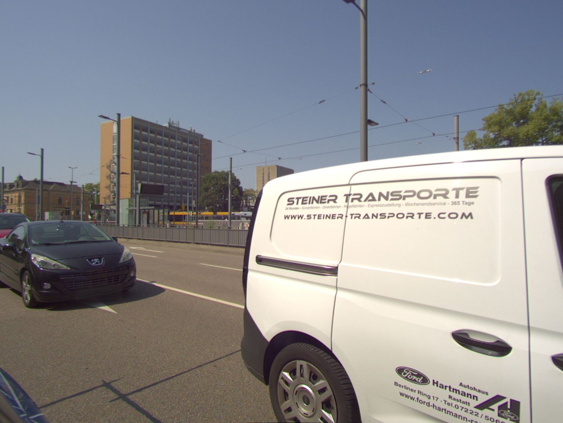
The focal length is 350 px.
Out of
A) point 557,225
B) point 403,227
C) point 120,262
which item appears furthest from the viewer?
point 120,262

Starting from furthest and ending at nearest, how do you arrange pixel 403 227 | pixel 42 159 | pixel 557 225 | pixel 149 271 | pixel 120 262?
pixel 42 159 → pixel 149 271 → pixel 120 262 → pixel 403 227 → pixel 557 225

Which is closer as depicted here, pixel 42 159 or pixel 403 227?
pixel 403 227

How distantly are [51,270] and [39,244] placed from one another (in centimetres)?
84

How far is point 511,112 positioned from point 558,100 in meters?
0.19

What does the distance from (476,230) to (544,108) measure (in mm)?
580

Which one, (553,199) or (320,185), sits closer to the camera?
(553,199)

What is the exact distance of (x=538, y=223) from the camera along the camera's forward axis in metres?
1.46

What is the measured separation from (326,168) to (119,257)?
5295mm

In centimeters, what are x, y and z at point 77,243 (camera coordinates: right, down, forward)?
(-370, 56, 644)

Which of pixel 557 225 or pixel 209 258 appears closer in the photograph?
pixel 557 225

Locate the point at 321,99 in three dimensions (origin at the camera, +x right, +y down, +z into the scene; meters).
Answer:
(0.25, -0.67, 2.15)

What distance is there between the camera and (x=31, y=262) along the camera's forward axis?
5720 mm

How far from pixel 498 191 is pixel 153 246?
20.2m

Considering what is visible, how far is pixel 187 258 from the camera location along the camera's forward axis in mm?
13946

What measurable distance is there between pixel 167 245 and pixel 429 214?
19.4 meters

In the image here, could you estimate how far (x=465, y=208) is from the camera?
5.22 feet

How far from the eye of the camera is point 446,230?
159cm

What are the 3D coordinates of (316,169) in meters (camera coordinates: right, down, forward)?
(0.24, -0.27, 2.36)

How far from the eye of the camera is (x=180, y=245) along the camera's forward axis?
18.9 metres

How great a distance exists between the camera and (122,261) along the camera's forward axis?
6.54 meters

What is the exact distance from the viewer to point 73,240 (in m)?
7.61

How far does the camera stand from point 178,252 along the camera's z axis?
16344 mm
